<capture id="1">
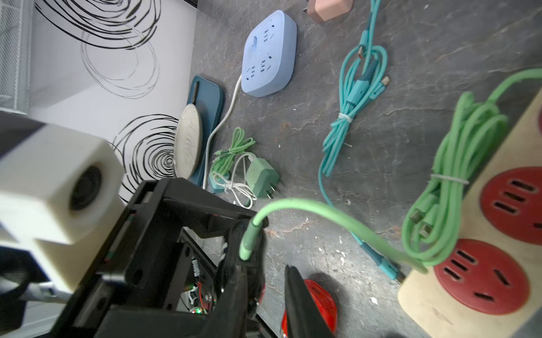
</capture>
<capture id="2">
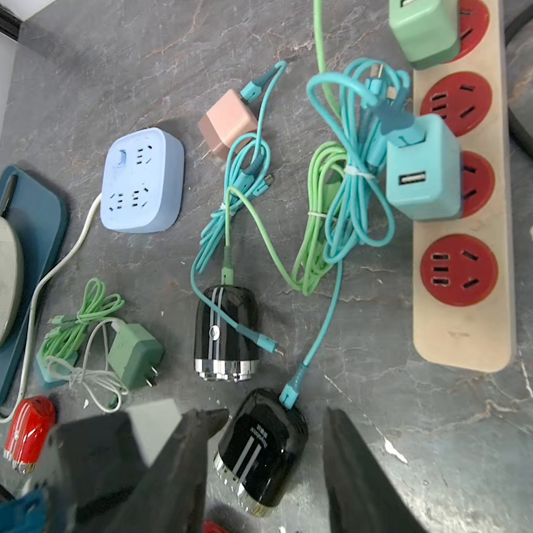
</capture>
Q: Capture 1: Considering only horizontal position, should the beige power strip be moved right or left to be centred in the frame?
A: left
